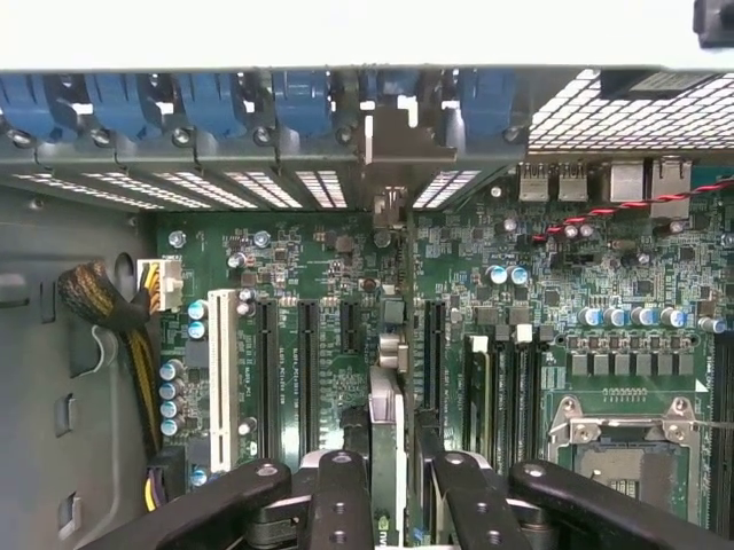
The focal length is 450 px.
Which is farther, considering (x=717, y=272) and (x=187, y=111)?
(x=717, y=272)

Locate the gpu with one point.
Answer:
(390,383)

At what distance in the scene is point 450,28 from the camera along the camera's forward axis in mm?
70

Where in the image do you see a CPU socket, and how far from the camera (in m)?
(621, 441), 0.221 m

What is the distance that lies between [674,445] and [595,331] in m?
0.069

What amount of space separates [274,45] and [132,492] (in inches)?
8.61

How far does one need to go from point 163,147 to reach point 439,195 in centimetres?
9.8

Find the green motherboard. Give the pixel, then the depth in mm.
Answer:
[551,276], 220 mm

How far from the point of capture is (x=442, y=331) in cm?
21.5

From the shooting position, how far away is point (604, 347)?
22.1cm

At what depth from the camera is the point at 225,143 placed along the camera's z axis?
0.365 feet

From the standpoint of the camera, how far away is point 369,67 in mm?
71

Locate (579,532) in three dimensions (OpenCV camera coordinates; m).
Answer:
(0.042, 0.050, 0.089)

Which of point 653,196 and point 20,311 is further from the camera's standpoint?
point 653,196

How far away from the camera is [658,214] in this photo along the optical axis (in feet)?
0.627

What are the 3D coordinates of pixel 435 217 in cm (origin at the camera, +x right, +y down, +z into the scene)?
(3.4, -3.1, 22.0)

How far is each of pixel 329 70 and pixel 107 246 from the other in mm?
159

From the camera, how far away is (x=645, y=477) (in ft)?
0.726

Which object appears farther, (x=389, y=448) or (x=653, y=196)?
(x=653, y=196)

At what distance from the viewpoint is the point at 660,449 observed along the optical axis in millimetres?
220
